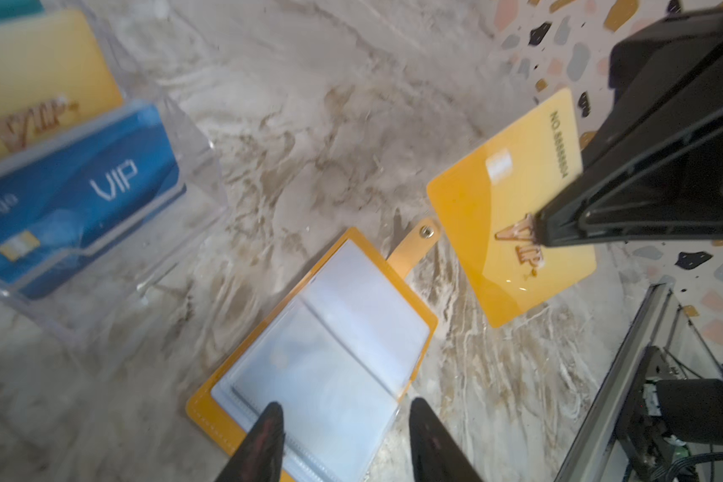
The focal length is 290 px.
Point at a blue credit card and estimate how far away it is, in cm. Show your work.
Position in the image: (40, 212)
Endpoints: (37, 145), (90, 261)
Size in pixels = √((90 − 37)² + (261 − 145)²) = 128 px
Actual size ≈ 5.4 cm
Depth = focal length × actual size ÷ size in pixels = 290 × 5.4 ÷ 128 = 12.2 cm
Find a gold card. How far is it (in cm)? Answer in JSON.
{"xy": [490, 193], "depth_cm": 10.4}
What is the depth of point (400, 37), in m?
0.395
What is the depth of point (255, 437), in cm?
7.7
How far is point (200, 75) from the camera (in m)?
0.221
